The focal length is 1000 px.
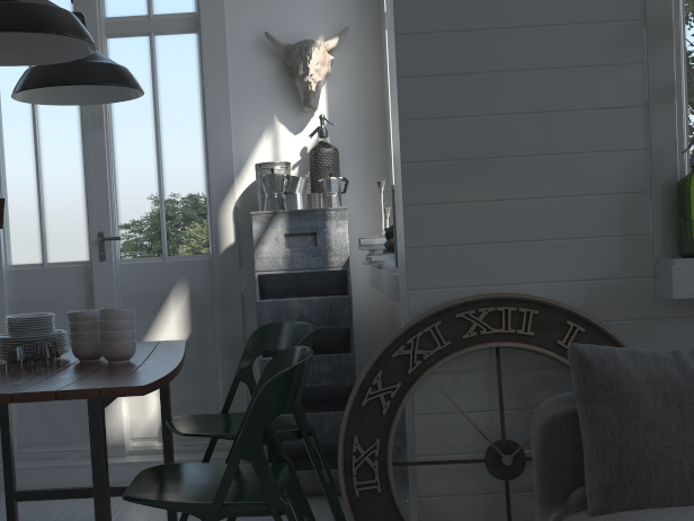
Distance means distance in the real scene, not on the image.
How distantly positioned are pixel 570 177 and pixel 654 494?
1175mm

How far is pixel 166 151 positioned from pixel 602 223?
10.1ft

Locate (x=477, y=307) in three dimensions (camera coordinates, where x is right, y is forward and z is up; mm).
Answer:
(449, 3495, -163)

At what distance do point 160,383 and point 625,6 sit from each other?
206 centimetres

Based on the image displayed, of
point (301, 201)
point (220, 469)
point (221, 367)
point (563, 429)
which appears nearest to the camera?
point (563, 429)

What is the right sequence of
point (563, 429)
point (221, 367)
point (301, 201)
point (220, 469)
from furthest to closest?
point (221, 367) → point (301, 201) → point (220, 469) → point (563, 429)

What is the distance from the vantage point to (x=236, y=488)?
320cm

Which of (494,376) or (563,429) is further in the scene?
(494,376)

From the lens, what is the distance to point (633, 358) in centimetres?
305

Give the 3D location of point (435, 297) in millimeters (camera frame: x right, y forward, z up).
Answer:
(310, 3545, -130)

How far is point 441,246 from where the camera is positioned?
355 cm

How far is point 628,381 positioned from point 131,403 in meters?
3.62

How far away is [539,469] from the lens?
309cm

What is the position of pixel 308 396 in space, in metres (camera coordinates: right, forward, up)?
(-0.21, 5.37, -0.73)

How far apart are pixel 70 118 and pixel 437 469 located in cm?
341

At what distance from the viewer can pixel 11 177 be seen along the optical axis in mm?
5839

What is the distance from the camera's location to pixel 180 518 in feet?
14.9

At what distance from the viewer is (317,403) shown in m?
5.47

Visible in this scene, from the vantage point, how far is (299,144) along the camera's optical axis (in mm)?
5857

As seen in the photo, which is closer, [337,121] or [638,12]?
[638,12]

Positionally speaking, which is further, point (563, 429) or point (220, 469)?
point (220, 469)

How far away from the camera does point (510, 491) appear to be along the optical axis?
11.7ft

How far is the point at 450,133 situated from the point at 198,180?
2661 millimetres
